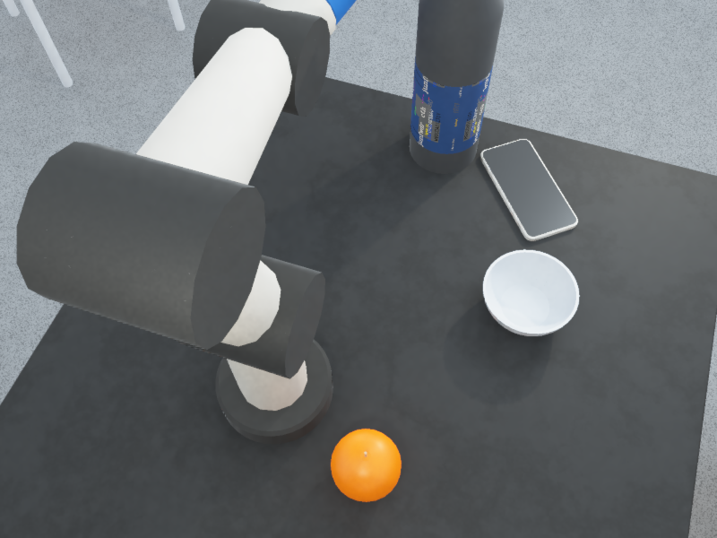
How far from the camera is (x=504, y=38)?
2.199 m

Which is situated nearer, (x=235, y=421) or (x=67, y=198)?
(x=67, y=198)

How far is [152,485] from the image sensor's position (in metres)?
0.740

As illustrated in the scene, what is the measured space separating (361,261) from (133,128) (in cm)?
139.2

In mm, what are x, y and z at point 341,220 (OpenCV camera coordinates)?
(-22, -60, 899)

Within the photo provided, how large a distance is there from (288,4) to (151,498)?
19.68 inches

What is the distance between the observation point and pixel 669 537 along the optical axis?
0.707m

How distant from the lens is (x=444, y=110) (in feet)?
2.729

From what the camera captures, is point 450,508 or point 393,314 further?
point 393,314

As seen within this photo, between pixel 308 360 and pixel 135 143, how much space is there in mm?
1442

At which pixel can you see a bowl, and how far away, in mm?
(531, 292), 839 mm

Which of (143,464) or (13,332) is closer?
(143,464)

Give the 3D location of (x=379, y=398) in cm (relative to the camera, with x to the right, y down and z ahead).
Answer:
(2.3, 13.9, 78.2)

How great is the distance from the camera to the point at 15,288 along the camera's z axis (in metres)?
1.794

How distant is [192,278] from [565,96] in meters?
1.914

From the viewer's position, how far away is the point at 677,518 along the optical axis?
2.346 feet

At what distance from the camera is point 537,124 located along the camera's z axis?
2.028 m

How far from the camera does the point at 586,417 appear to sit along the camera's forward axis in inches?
30.24
